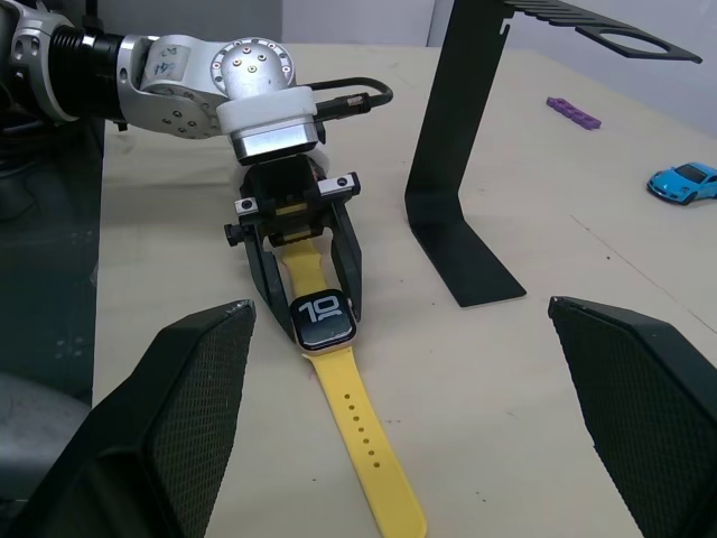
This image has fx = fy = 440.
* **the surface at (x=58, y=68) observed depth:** 268 millimetres
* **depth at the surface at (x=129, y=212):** 321 millimetres
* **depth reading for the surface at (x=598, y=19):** 216 millimetres
